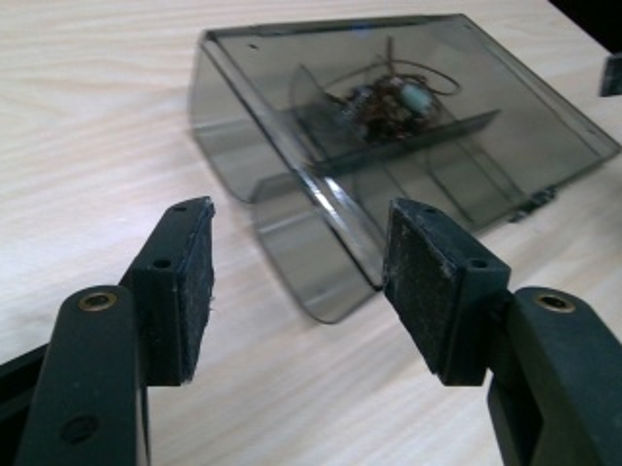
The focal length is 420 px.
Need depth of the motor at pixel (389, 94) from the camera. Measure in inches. 8.2 in
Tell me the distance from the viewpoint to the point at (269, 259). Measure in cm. 17.7 cm
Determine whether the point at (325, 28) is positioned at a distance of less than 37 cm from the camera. Yes
